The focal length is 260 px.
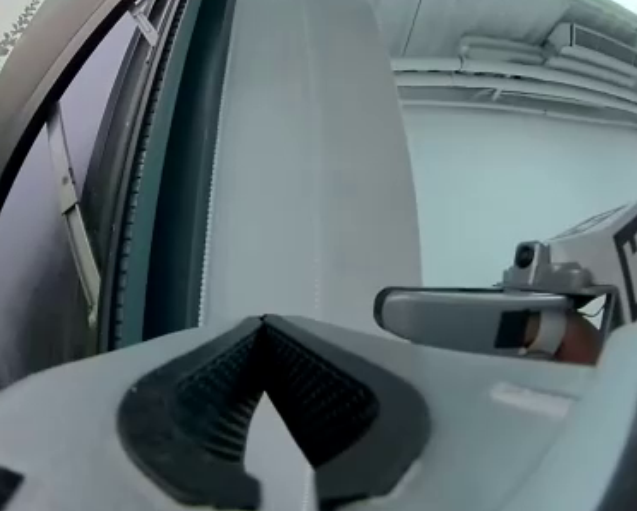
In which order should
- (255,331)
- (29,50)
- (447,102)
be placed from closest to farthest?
(255,331), (29,50), (447,102)

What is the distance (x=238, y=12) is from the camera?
285 mm

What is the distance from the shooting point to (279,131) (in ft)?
0.90

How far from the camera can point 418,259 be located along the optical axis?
0.871 feet

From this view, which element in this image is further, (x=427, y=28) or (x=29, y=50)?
(x=427, y=28)

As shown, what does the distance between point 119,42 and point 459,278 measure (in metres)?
2.02

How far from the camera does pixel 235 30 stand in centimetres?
28.3

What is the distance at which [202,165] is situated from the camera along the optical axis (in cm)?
24.1

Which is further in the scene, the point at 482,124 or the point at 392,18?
the point at 482,124

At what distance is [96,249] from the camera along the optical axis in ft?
0.68

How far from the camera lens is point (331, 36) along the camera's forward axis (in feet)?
0.93

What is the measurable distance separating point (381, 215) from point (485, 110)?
7.446 feet

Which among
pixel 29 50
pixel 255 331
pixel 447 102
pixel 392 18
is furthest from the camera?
pixel 447 102

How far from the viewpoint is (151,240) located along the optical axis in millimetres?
210

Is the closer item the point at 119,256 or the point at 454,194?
the point at 119,256

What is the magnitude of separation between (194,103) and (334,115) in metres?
0.17

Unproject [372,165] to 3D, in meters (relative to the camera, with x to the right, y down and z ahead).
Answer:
(0.061, -0.094, 0.272)

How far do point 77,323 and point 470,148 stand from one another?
227.5 centimetres

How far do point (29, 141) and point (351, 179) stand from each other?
1.469 ft

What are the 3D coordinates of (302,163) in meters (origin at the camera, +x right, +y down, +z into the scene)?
(-0.015, -0.100, 0.272)

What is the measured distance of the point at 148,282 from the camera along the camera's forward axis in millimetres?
229

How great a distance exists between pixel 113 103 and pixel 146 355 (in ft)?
1.14

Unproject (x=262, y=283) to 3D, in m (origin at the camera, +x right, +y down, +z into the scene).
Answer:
(-0.056, 0.030, 0.266)
